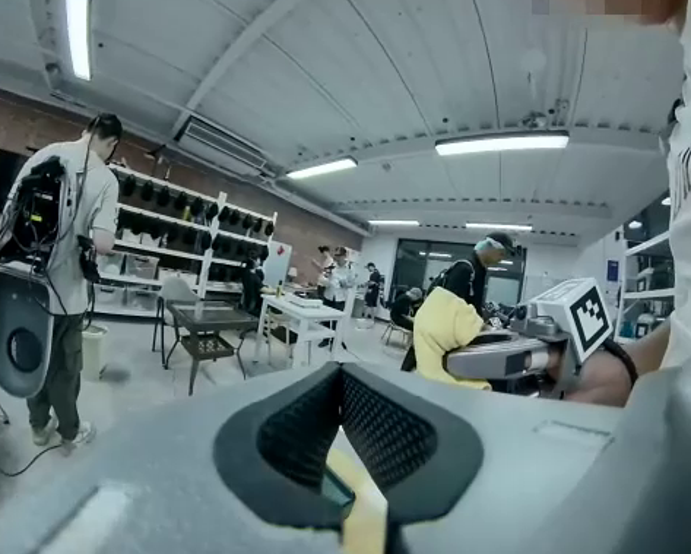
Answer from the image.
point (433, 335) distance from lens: 20.4 cm
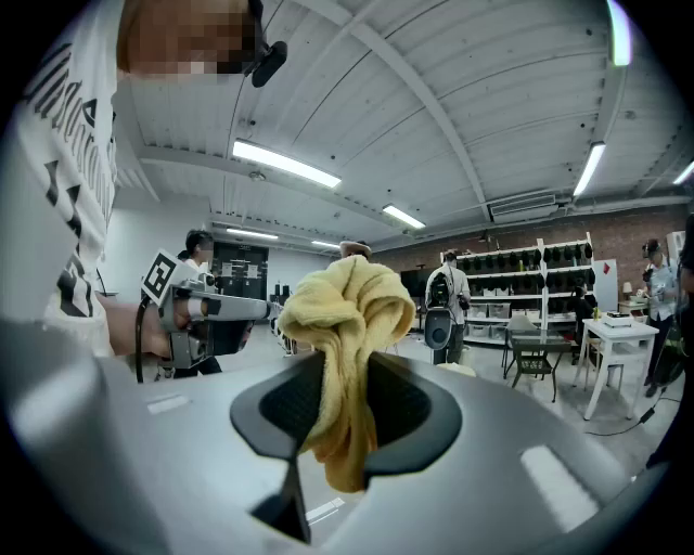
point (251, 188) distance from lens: 247.3 cm
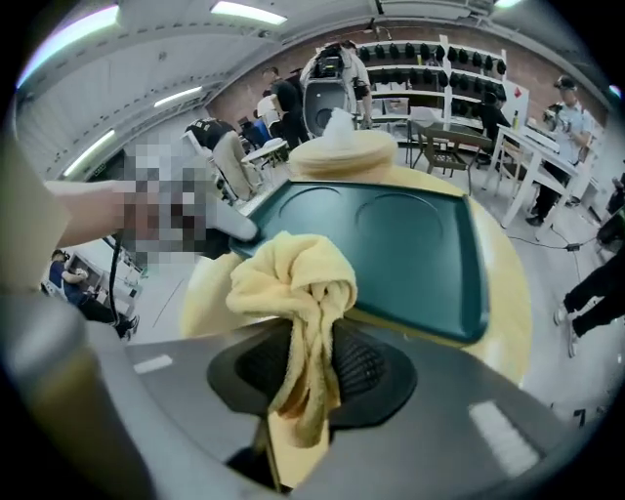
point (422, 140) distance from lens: 119.9 cm
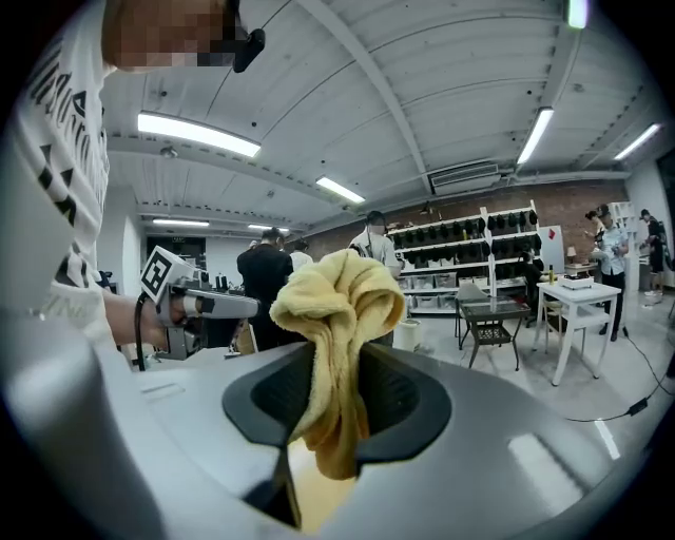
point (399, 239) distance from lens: 329.6 cm
